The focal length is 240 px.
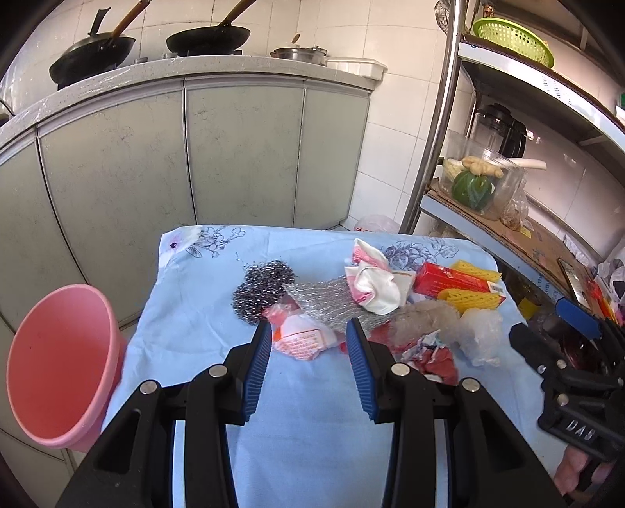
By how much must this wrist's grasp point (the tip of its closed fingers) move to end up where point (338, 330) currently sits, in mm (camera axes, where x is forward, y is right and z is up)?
(47, 21, -14)

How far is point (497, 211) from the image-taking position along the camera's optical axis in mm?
441

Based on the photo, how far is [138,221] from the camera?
1.691ft

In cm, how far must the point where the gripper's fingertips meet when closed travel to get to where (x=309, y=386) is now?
9.3

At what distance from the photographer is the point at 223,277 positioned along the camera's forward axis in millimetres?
273

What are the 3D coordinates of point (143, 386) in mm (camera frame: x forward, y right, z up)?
(61, -58, -42)

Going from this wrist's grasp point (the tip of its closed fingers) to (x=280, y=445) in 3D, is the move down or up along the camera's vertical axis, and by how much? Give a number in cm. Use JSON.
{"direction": "down", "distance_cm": 10.4}

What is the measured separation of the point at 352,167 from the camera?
3.384 ft

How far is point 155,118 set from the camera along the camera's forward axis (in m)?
0.400

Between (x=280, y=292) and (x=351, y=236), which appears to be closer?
(x=280, y=292)

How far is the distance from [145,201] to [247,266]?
1.450ft

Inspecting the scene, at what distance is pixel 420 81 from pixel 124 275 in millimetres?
1218

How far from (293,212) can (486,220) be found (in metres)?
0.700

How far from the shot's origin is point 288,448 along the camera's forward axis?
147mm

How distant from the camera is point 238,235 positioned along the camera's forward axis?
1.056 feet

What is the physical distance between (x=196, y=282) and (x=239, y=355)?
0.661 ft

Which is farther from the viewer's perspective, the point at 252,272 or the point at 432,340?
the point at 252,272

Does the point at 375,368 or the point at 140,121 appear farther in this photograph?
the point at 140,121

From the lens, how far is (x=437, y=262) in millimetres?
337

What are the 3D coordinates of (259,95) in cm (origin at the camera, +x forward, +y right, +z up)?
(54.7, -14.7, 48.3)

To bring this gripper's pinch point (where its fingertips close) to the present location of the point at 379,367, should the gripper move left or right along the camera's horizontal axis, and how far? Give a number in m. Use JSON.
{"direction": "right", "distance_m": 0.026}

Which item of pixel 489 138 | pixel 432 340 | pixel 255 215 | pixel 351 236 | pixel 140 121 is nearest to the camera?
pixel 432 340

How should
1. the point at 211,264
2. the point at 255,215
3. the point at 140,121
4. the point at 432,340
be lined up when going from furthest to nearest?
the point at 255,215 → the point at 140,121 → the point at 211,264 → the point at 432,340

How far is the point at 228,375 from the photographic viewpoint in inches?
2.93

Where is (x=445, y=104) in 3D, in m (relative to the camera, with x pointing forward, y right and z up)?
(0.367, 0.285, 0.341)

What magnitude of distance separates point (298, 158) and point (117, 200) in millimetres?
602

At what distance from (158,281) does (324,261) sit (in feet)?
0.695
